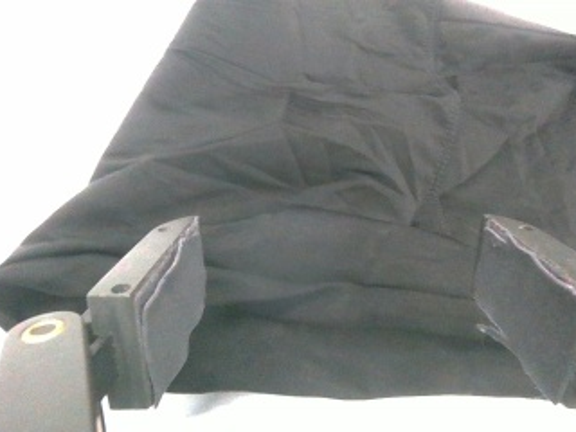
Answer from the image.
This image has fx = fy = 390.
Query: Determine whether pixel [468, 144] is located at a distance greater than 0.12 metres from the camera.
(A) Yes
(B) No
Result: A
Query: Determine whether pixel [404, 90] is located at a distance greater than 0.42 metres from the camera.
(A) No
(B) Yes
Result: A
Query: Determine whether pixel [526, 108] is located at a distance greater than 0.4 metres from the camera.
(A) Yes
(B) No
Result: B
Query: Determine whether pixel [528, 60] is located at a distance greater than 0.4 metres from the camera.
(A) Yes
(B) No
Result: B
